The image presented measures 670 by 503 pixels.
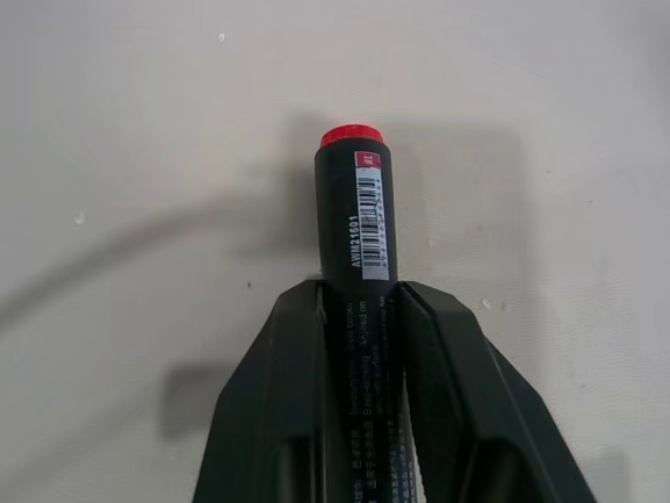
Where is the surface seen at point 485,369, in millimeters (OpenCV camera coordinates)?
(22, 17, 66)

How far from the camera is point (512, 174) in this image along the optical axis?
4.66 inches

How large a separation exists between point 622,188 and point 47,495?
0.154 m

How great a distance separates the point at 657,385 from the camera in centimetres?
11.3

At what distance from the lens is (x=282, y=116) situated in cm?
11.1

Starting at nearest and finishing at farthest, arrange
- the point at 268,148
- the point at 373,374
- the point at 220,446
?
1. the point at 220,446
2. the point at 373,374
3. the point at 268,148

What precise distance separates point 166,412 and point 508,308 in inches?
3.24

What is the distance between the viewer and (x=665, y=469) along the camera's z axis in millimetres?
108

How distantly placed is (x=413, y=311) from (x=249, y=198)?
4.7 centimetres

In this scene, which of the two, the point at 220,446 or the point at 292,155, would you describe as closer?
the point at 220,446

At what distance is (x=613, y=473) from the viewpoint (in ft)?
0.349

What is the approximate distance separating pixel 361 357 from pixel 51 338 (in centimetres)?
6.6

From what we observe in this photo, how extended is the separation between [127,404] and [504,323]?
0.288ft

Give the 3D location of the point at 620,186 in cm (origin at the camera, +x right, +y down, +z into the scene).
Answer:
(7.7, -1.8, 12.2)

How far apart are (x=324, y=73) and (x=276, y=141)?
2.2cm

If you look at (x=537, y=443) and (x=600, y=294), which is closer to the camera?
(x=537, y=443)

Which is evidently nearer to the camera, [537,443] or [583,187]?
[537,443]

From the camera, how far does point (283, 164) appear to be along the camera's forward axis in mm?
109

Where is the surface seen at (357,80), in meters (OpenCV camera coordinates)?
(0.006, -0.043, 0.116)

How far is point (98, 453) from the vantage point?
0.307 feet

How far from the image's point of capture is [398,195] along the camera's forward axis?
112mm

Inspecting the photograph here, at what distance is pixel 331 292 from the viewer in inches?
3.68

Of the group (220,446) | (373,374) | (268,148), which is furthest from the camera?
(268,148)
